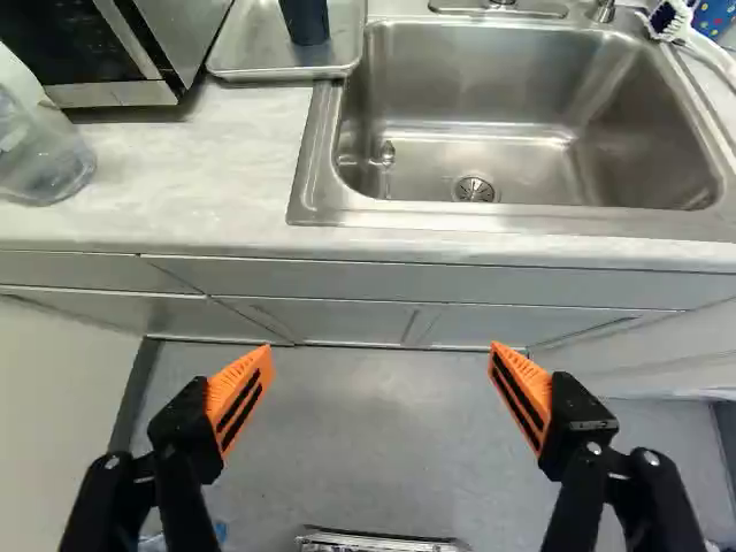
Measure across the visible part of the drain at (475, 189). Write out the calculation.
True span ≈ 9.0 cm
Edges: (453, 189), (493, 189)
Apparent span = 493 − 453 = 40 px
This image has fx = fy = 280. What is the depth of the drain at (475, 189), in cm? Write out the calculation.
Depth = focal length × true span ÷ apparent span = 280 × 9.0 ÷ 40 = 63.0 cm
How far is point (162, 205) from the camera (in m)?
0.351
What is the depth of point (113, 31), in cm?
28.4
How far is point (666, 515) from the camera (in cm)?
8.2
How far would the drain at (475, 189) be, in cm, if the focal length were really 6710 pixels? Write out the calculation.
Depth = focal length × true span ÷ apparent span = 6710 × 9.0 ÷ 40 = 1509.8 cm
